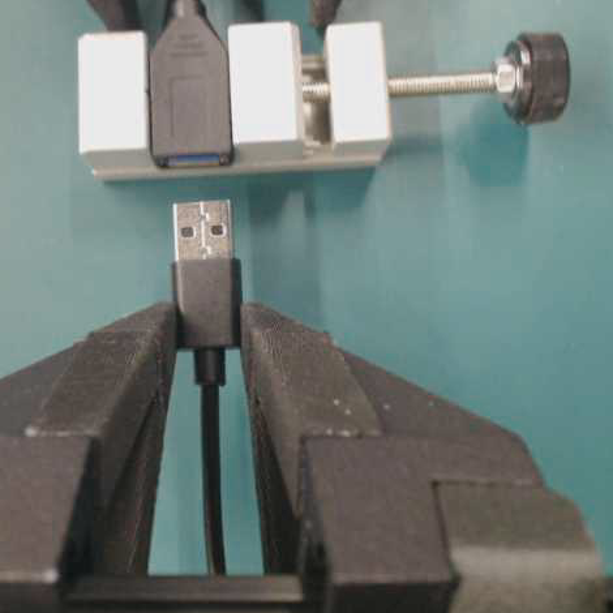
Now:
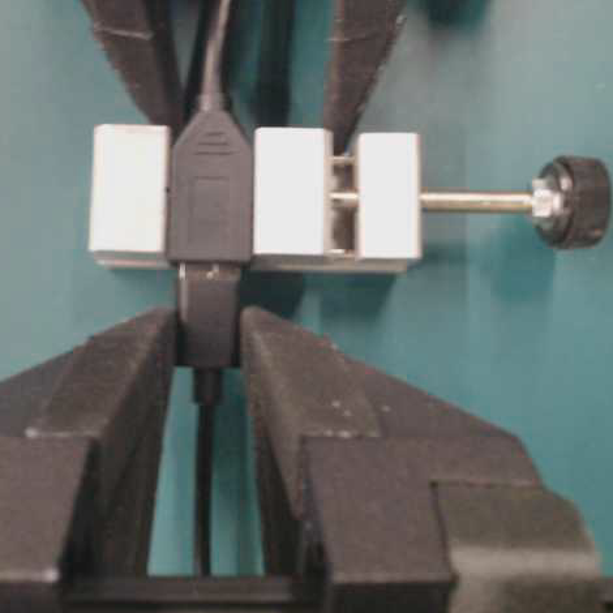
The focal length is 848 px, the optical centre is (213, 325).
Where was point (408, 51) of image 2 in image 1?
out of view
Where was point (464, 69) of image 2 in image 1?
out of view
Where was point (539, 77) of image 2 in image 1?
out of view
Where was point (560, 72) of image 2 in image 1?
out of view
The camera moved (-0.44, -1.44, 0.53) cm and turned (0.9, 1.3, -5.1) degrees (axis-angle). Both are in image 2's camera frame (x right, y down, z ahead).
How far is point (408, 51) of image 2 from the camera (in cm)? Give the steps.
Match in image 1: out of view, so can't triangulate
Depth by eye ≈ 15.1 cm
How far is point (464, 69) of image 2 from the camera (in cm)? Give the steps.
Match in image 1: out of view, so can't triangulate
Depth by eye ≈ 14.9 cm
